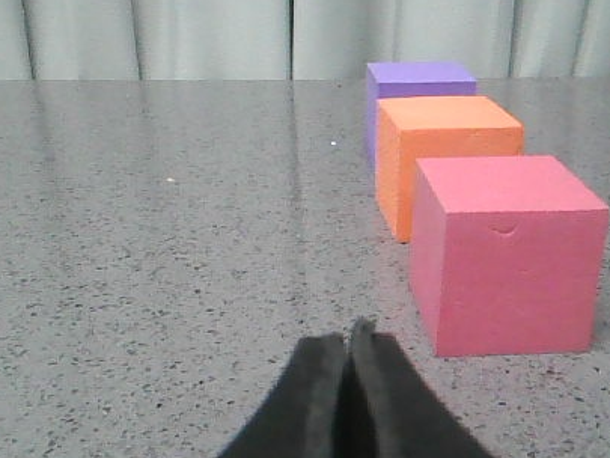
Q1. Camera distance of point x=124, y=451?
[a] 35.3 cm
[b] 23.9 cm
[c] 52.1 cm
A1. b

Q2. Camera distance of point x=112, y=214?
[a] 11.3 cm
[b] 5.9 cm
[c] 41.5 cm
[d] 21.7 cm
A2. c

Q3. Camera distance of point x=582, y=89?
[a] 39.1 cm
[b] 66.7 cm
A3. b

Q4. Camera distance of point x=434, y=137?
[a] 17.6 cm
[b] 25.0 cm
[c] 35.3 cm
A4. c

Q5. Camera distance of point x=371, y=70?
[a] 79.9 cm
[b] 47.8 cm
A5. b

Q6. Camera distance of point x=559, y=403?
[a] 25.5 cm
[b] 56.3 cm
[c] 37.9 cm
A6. a

